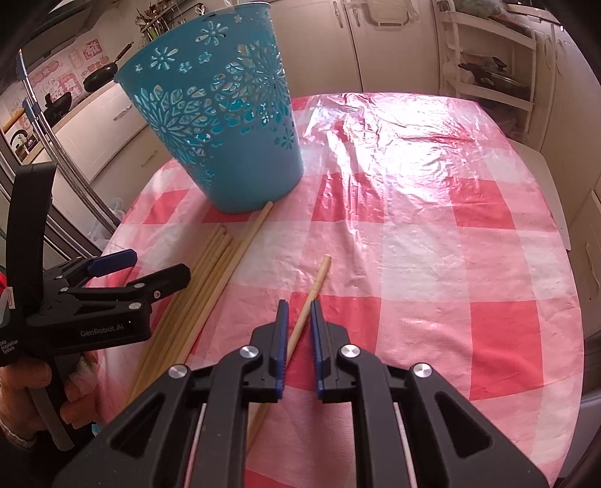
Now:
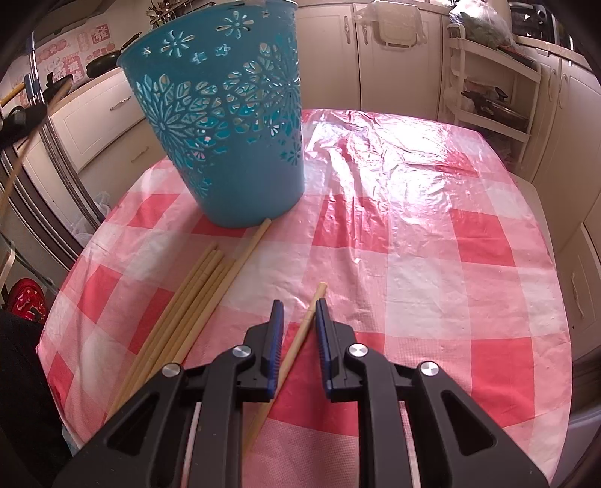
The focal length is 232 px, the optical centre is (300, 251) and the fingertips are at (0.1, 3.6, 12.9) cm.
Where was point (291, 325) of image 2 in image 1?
[294, 294]
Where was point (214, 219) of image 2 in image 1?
[221, 207]
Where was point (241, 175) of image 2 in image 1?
[239, 164]
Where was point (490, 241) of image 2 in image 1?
[488, 206]
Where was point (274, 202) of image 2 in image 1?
[273, 185]
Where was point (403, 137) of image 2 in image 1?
[398, 113]
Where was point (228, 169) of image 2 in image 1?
[227, 160]
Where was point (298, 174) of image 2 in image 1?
[295, 157]
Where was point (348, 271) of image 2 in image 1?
[345, 242]
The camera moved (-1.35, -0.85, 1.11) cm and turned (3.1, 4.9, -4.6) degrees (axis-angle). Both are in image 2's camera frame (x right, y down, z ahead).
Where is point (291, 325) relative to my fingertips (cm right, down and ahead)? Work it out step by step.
In image 1: (294, 294)
Lens distortion: small
Without the rotation = (294, 294) rotated by (-3.1, -4.9, 4.6) degrees = (270, 306)
Parallax in x = 270 - 291 = -21 px
Pixels from centre = 270 - 300 = -30 px
Depth = (focal length × move right - pixels from centre × move ahead) / parallax = (232 × (-1.35) - (-30) × 1.11) / (-21) = (-313.2 - (-33.3)) / (-21) = -279.9 / (-21) = 13.3 cm
Right of the camera ≈ -0.5 cm
Down from the camera ≈ 4.4 cm
Offset = (right, down, depth) - fingertips = (-0.5, 4.4, 13.3) - (0.1, 3.6, 12.9) = (-0.6, 0.8, 0.4) cm
Would closing now pinch that exact spot? yes
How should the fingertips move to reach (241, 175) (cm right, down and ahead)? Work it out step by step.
In image 1: (239, 164)
Lens distortion: small
Without the rotation = (239, 164) rotated by (-3.1, -4.9, 4.6) degrees = (225, 171)
Parallax in x = 225 - 241 = -16 px
Pixels from centre = 225 - 300 = -75 px
Depth = (focal length × move right - pixels from centre × move ahead) / parallax = (232 × (-1.35) - (-75) × 1.11) / (-16) = (-313.2 - (-83.25)) / (-16) = -229.95 / (-16) = 14.4 cm
Right of the camera ≈ -3.9 cm
Down from the camera ≈ -5.0 cm
Offset = (right, down, depth) - fingertips = (-3.9, -5.0, 14.4) - (0.1, 3.6, 12.9) = (-4.0, -8.6, 1.5) cm
Would closing now pinch that exact spot? no
